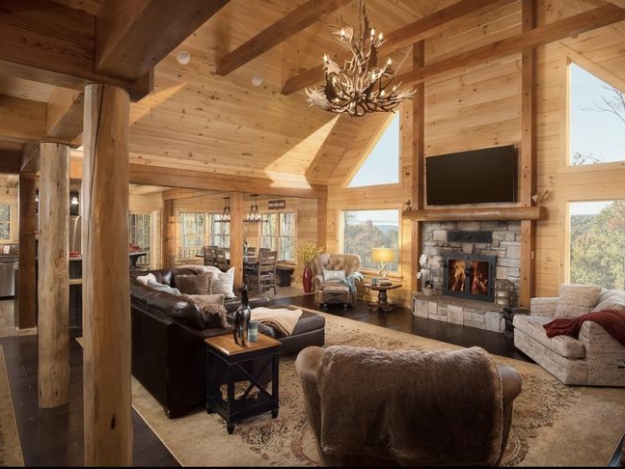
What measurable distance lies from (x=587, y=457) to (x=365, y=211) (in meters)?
6.16

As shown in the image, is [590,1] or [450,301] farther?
[450,301]

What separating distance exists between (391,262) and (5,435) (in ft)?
20.5

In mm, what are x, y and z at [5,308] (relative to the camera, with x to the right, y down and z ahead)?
(-5421, 1304, 7024)

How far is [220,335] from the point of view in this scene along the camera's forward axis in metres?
3.24

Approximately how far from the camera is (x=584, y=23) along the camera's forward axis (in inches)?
161

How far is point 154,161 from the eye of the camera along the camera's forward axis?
6349 mm

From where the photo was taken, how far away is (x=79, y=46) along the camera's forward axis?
1974 millimetres

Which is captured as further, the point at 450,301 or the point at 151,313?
the point at 450,301

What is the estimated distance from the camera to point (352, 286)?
285 inches

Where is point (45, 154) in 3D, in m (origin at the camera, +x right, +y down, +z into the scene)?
(-2.28, -0.68, 3.39)

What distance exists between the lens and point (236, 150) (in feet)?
22.7

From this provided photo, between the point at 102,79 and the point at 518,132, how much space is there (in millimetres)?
5741

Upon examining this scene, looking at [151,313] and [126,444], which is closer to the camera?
[126,444]

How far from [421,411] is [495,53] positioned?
5.21 meters

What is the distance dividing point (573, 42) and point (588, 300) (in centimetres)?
356

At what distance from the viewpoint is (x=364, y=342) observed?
4.98 metres

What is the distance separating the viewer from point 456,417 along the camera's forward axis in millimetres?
1663

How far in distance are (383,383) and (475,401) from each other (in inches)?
16.3

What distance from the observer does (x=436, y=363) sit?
68.8 inches

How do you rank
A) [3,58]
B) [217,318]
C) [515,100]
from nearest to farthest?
[3,58] < [217,318] < [515,100]

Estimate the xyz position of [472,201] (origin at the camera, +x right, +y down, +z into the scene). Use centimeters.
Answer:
(261, -54, 614)

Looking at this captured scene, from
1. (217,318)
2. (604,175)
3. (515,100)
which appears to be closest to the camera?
(217,318)
